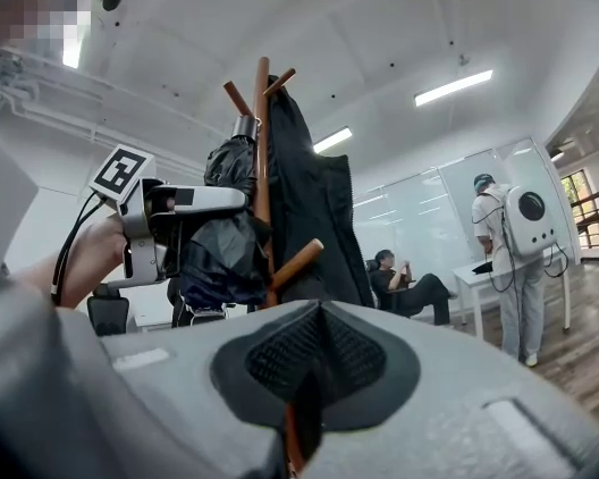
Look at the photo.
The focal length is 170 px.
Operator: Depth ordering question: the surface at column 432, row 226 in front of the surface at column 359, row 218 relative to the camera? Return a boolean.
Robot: True
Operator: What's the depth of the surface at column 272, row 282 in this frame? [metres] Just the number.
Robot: 0.25
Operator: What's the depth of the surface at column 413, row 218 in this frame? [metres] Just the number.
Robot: 2.63
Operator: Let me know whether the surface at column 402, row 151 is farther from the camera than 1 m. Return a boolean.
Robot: True
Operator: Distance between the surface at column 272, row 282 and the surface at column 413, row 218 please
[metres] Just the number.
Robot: 3.16
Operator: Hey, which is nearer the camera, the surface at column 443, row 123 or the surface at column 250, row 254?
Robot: surface at column 250, row 254
